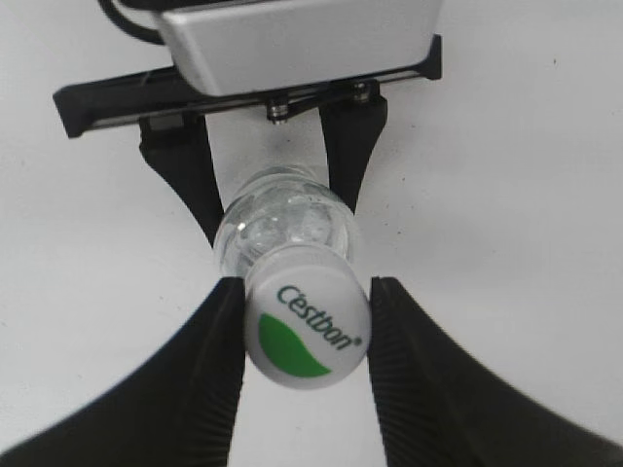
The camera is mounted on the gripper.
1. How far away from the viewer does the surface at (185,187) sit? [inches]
Roughly 8.0 in.
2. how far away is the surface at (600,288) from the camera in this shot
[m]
Roughly 0.322 m.
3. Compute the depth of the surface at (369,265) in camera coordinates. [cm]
Roughly 30.0 cm.
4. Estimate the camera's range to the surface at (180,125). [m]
Roughly 0.203 m.
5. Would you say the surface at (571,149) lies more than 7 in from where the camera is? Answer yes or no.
Yes.
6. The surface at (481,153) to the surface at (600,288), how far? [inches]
Roughly 4.9 in.
